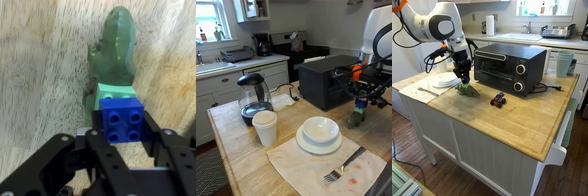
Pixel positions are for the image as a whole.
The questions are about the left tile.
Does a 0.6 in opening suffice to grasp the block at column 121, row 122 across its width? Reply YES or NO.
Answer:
NO
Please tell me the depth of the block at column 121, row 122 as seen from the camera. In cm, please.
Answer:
14.9
